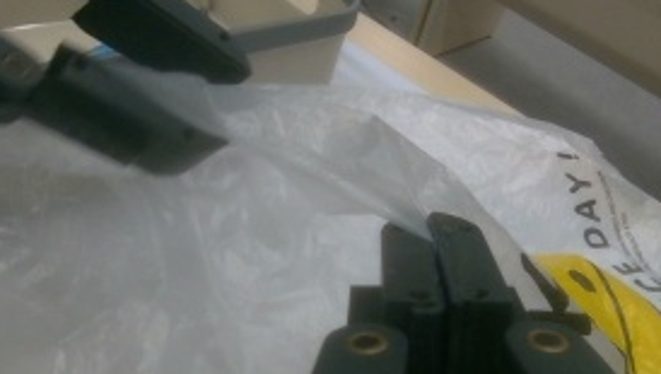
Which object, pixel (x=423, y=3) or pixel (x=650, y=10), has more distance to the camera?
pixel (x=423, y=3)
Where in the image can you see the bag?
(x=114, y=295)
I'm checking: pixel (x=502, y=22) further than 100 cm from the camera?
yep
